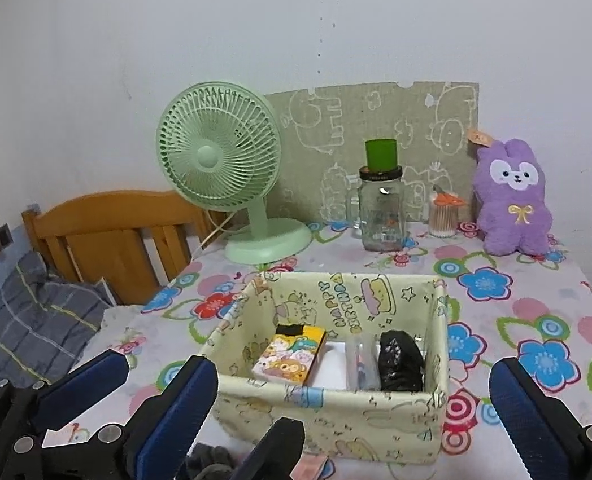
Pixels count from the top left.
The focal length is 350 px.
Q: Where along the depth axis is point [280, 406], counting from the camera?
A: 23.4cm
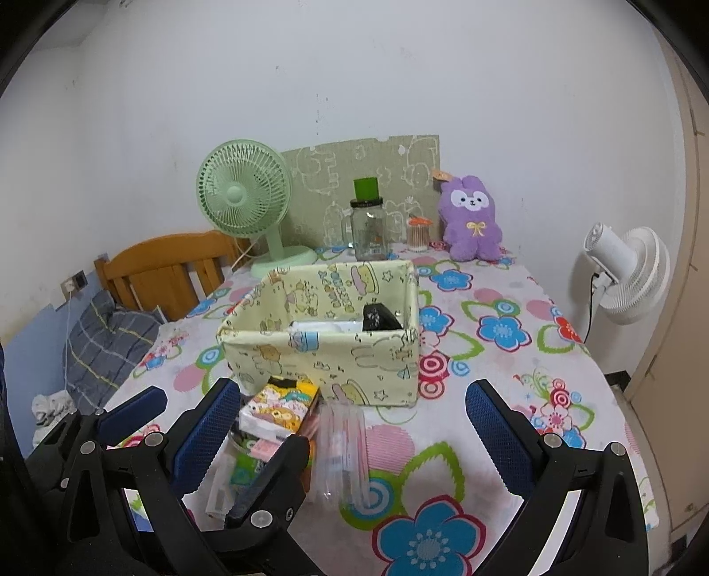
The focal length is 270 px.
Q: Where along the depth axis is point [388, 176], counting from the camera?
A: 63.0cm
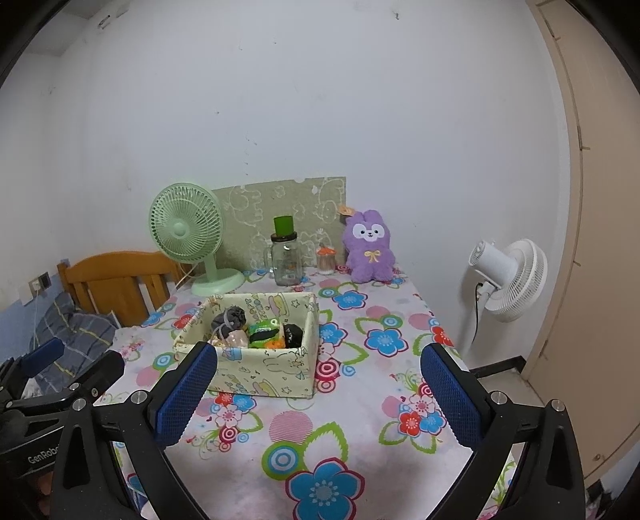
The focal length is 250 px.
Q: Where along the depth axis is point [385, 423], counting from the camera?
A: 27.1cm
